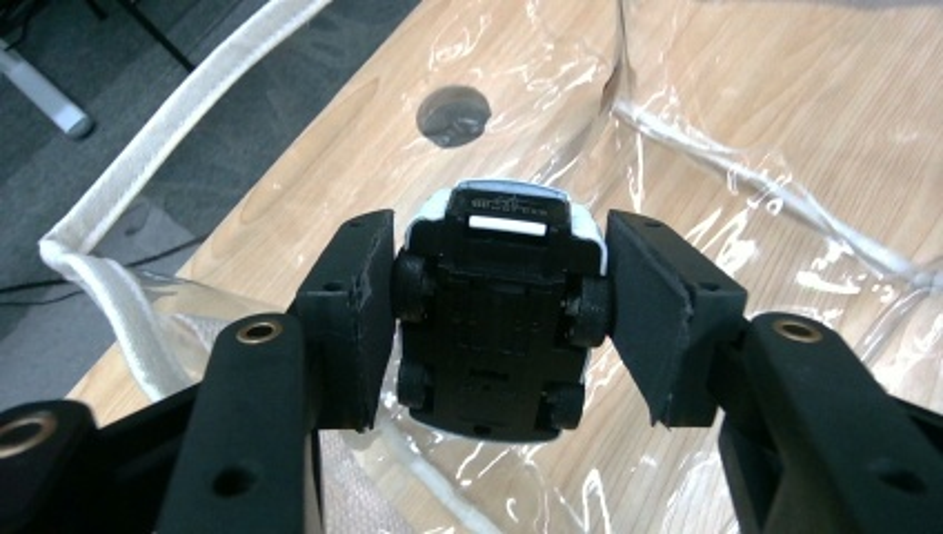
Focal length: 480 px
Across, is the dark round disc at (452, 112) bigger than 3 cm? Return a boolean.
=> true
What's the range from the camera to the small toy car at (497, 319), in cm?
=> 10.3 cm
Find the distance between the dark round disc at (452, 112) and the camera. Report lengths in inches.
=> 12.9 in
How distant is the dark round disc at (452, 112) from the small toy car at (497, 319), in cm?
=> 25.3 cm
